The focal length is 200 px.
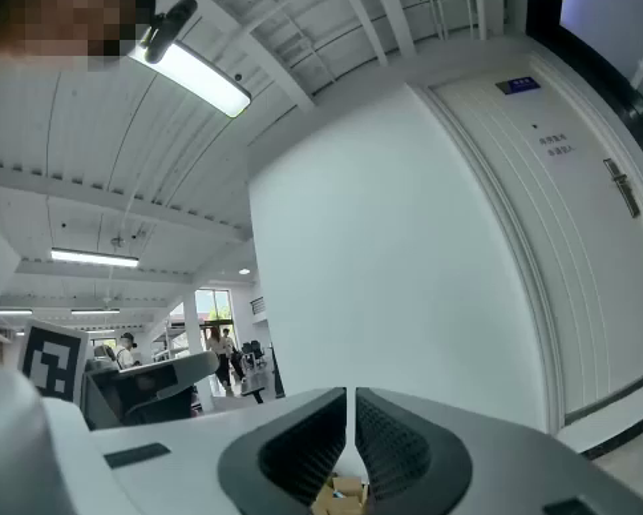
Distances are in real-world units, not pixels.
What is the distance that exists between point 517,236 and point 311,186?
1237mm

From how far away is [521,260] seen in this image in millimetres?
640

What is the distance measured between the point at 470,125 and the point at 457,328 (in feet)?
3.680

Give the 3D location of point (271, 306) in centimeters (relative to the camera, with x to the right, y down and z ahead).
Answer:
(-35.4, 33.8, 137.6)

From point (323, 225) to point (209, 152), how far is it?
1499 mm

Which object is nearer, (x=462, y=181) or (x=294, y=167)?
(x=462, y=181)

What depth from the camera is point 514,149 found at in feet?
2.367

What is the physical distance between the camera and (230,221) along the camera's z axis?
9.628 feet

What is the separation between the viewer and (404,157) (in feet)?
3.386

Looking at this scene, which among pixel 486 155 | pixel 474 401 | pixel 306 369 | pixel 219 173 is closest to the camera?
pixel 474 401

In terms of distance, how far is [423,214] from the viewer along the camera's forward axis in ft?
3.059

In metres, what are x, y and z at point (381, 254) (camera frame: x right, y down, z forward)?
(0.314, -0.017, 1.017)

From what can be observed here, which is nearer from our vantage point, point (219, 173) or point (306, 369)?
point (306, 369)

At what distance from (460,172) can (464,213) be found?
0.231 m

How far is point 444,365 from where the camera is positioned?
74.6 centimetres

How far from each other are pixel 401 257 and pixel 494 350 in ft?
2.097

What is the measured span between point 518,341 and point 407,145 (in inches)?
46.47

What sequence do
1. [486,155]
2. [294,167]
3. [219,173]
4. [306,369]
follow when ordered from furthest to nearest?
[219,173] → [294,167] → [306,369] → [486,155]

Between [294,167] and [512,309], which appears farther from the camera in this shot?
[294,167]

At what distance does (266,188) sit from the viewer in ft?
5.364

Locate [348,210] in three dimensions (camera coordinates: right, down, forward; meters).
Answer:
(0.156, -0.277, 1.172)

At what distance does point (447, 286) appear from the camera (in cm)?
81.5

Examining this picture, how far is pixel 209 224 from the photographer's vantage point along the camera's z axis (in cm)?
272.3
